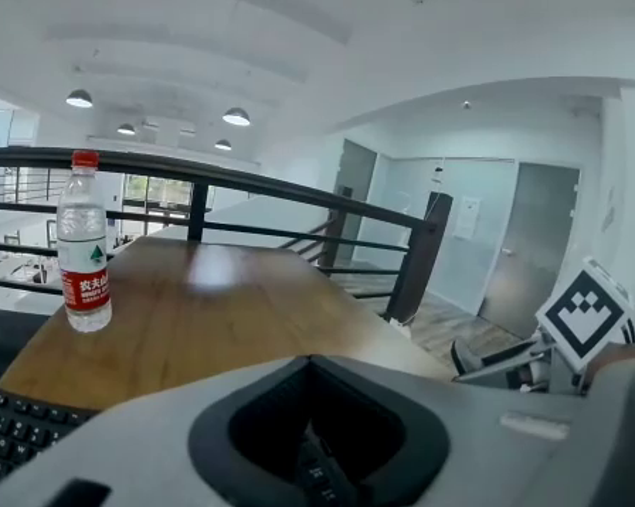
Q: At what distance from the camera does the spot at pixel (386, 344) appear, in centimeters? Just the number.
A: 36.0
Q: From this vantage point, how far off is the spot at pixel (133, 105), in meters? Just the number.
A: 3.914
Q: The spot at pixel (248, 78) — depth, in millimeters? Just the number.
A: 3662
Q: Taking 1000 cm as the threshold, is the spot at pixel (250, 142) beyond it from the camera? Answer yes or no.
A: No.
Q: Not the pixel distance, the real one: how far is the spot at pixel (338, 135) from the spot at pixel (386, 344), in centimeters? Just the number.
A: 394.7
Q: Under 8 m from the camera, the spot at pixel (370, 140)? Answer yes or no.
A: Yes.
